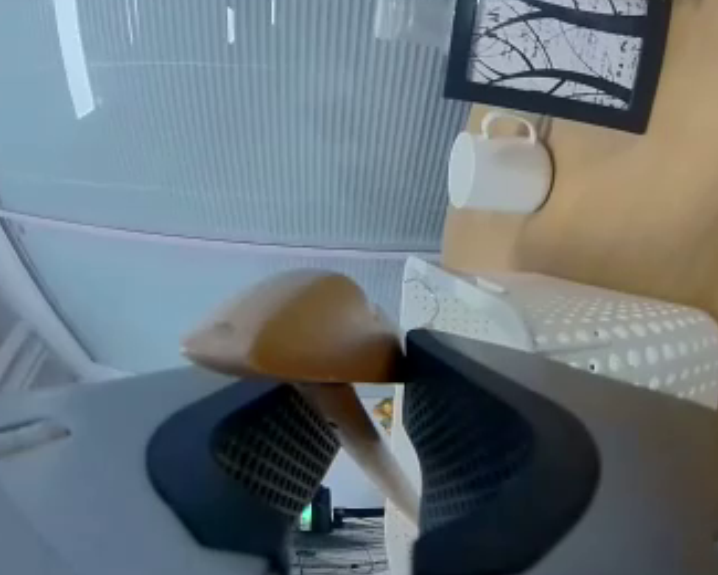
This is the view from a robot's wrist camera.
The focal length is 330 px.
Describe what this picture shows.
A gripper holds a brown wooden-looking object with a long handle, near a white mug, a framed picture and a white perforated basket on a tan surface.
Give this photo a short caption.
Gripper holding a wooden utensil-like object
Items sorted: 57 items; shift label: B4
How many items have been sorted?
57 items have been sorted.
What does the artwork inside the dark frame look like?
Bare black tree branches on white
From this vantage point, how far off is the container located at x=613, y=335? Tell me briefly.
12.0cm or so.
